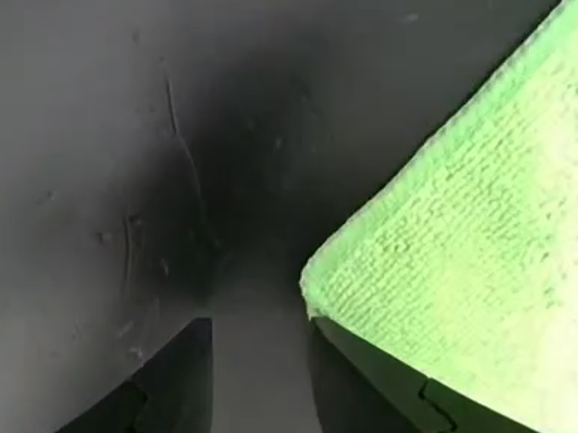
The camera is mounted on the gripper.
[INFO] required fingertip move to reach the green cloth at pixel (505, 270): 62 mm to the right, 11 mm up, 16 mm forward
